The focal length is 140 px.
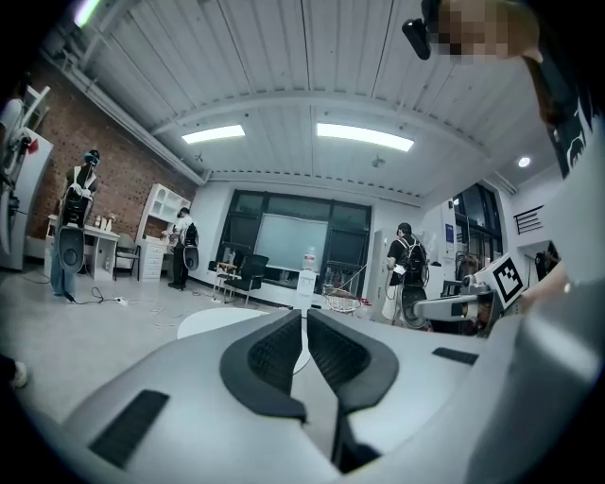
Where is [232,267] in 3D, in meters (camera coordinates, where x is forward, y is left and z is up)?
(2.423, 1.297, -0.489)

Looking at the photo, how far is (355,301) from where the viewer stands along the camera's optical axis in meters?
2.31

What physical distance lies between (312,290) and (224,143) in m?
3.22

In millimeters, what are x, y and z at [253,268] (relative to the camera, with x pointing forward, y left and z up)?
(2545, 918, -534)

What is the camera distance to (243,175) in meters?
3.18

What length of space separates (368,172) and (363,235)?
4.546ft

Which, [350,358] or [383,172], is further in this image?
[383,172]

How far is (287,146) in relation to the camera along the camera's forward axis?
7.341 ft

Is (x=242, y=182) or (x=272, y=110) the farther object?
(x=242, y=182)

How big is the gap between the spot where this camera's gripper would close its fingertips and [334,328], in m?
0.03

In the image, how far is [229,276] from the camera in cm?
249.5

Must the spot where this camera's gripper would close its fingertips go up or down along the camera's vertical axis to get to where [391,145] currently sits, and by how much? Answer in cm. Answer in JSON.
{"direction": "up", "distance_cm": 122.1}

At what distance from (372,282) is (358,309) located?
0.57 metres

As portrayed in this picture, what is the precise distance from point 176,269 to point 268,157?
2.90 meters

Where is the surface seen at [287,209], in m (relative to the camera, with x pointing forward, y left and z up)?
(3.394, 0.374, 0.749)

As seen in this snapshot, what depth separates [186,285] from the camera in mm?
2480

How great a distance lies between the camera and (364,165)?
7.664 ft

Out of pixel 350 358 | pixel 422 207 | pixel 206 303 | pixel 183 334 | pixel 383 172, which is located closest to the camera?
pixel 350 358

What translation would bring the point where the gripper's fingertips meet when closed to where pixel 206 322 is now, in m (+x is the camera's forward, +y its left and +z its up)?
(0.368, 0.409, -0.290)

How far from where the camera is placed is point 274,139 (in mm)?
2080

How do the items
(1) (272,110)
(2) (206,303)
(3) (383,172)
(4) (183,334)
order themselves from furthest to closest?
(3) (383,172)
(2) (206,303)
(1) (272,110)
(4) (183,334)

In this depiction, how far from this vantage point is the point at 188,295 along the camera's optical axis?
2022 millimetres

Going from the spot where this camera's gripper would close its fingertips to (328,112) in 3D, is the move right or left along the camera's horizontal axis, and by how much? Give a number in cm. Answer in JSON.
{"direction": "right", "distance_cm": 31.6}

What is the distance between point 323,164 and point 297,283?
250.5 centimetres

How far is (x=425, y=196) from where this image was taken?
2.63 meters

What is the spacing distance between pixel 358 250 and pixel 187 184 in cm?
456.4

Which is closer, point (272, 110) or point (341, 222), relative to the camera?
point (272, 110)
